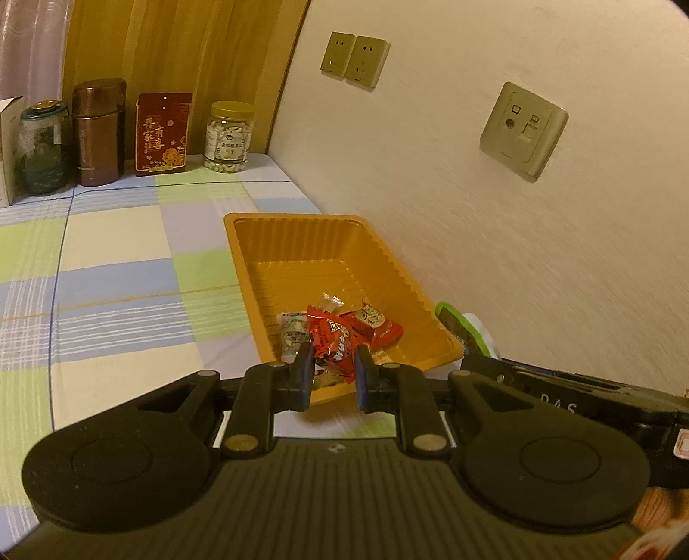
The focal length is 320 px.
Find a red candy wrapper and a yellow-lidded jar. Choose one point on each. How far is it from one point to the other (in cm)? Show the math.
Red candy wrapper: pixel (379, 331), depth ≈ 36.3 cm
Yellow-lidded jar: pixel (231, 121), depth ≈ 56.2 cm
Gap across the image ≈ 44.5 cm
Depth gap = 56.2 - 36.3 = 19.9 cm
Total distance = √(gap across the image² + depth gap²) = √(44.5² + 19.9²) = 48.7 cm
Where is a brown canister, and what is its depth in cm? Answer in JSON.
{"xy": [99, 100], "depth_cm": 38.2}
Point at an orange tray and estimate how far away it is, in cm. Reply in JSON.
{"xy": [290, 259], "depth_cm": 45.9}
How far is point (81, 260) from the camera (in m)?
0.337
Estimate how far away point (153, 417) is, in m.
0.062
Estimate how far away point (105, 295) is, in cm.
31.3
